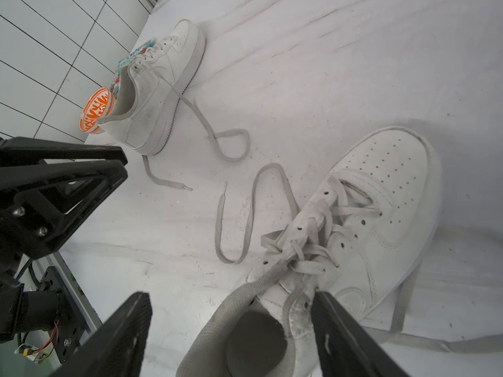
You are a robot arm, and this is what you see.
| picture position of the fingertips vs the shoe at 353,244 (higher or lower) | lower |
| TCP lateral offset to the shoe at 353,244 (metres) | right: 0.092 |
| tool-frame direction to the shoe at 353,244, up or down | down |
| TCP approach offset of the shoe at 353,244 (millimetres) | 70 |
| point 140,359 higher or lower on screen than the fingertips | lower |
